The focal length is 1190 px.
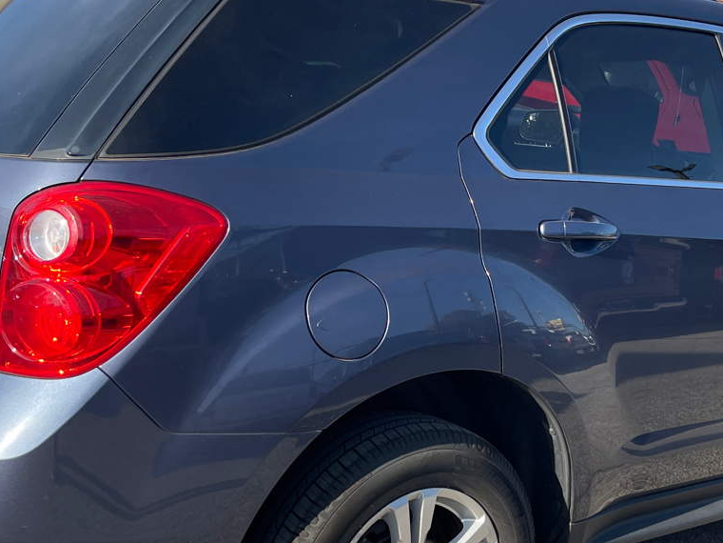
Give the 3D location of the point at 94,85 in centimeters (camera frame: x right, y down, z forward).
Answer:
(-54, -38, 250)

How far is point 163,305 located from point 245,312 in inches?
6.4

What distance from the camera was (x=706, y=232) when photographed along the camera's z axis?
10.5ft

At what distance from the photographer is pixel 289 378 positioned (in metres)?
2.43

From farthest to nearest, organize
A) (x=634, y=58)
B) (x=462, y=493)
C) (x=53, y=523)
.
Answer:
(x=634, y=58)
(x=462, y=493)
(x=53, y=523)

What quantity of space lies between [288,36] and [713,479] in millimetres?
1804

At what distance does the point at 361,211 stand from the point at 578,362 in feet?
2.37

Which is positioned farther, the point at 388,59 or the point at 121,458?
the point at 388,59

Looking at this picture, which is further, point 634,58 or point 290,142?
point 634,58

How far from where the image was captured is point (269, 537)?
8.31 ft

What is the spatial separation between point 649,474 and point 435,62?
4.17 ft

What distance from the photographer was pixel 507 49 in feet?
9.66

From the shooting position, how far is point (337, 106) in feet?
8.69

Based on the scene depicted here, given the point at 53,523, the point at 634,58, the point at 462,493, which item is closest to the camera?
the point at 53,523

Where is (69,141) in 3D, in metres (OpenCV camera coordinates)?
(-0.57, -0.26, 2.43)

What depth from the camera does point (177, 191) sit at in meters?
2.37

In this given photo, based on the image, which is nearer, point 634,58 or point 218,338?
point 218,338

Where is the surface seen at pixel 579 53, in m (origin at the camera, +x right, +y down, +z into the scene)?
(0.57, -0.57, 3.12)

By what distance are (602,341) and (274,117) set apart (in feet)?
3.30

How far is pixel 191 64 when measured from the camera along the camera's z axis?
8.17ft

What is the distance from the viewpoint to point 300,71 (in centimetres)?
262

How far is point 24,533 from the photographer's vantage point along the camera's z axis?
2.30 m

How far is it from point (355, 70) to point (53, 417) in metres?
1.01
